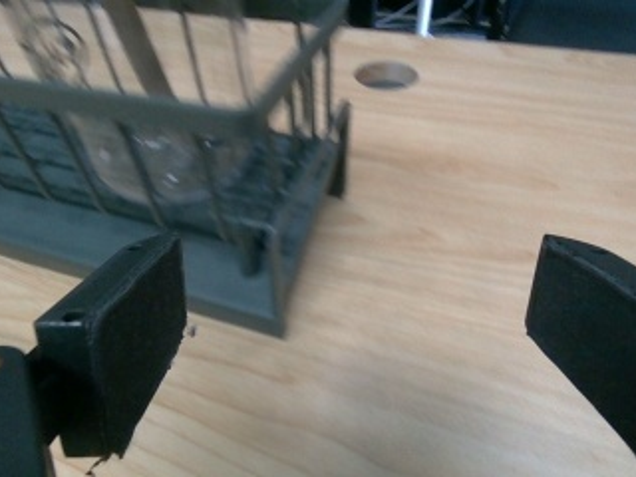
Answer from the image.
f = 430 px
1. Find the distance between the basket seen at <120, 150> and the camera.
5.5 inches.
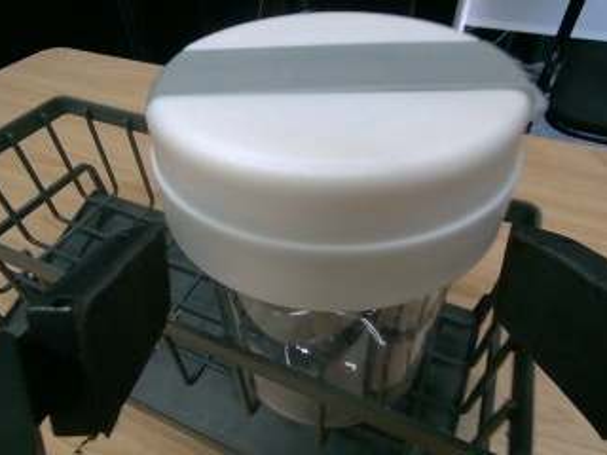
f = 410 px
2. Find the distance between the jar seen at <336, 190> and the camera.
2.5 inches.
